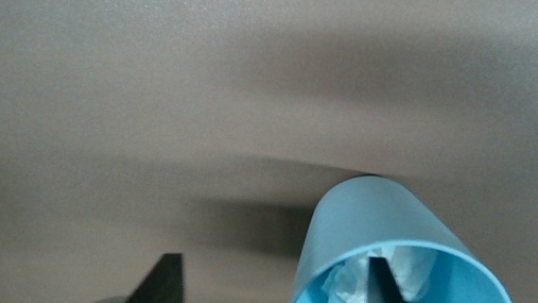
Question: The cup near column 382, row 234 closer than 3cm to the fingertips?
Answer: no

